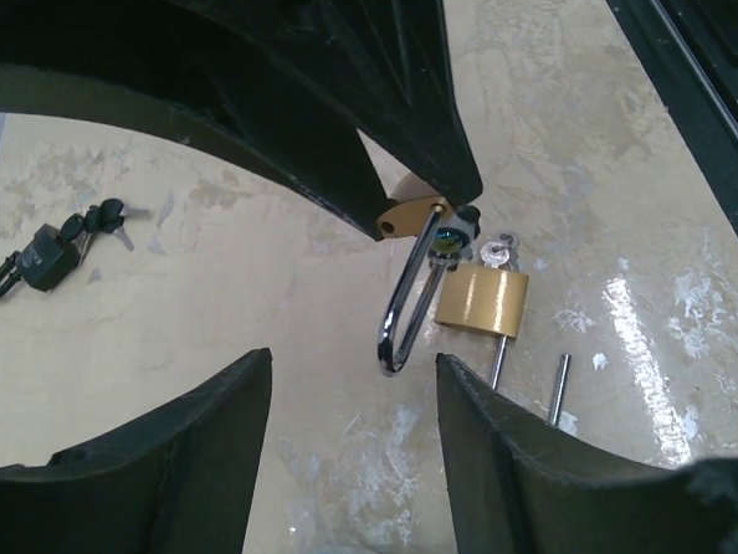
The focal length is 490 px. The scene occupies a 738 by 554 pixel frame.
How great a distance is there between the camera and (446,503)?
0.975ft

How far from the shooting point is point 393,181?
41.0cm

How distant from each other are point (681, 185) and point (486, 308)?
164 millimetres

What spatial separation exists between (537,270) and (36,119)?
2.095 feet

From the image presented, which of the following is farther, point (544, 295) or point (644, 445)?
point (544, 295)

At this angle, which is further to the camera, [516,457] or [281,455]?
[281,455]

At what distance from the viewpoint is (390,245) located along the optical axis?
15.15 inches

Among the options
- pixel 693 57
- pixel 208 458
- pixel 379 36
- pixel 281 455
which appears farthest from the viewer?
pixel 693 57

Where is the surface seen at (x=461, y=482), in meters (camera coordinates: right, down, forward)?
(0.021, 0.047, 0.110)

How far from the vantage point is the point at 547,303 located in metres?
0.328

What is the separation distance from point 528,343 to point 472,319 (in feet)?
0.134

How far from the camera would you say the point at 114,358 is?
1.398 ft

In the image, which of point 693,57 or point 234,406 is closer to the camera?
point 234,406

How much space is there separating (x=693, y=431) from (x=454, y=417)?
0.233 m

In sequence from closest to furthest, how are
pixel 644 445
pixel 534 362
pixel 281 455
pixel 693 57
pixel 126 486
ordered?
1. pixel 126 486
2. pixel 644 445
3. pixel 534 362
4. pixel 281 455
5. pixel 693 57

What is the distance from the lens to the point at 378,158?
1.394 ft

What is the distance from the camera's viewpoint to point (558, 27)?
42.0cm

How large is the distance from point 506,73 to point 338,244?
0.681 ft

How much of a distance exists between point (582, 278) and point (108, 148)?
51.3 cm

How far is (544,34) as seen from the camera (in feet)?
1.385

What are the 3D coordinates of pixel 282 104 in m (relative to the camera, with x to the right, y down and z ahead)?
(-0.024, -0.049, 0.138)

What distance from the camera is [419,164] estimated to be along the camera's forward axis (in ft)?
0.434

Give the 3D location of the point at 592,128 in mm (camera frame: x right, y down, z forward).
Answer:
(173, -115, 371)
